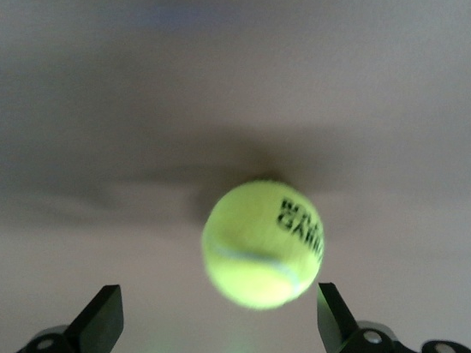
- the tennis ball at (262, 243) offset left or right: 0.021 m right
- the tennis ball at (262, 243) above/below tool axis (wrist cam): 0.025 m up
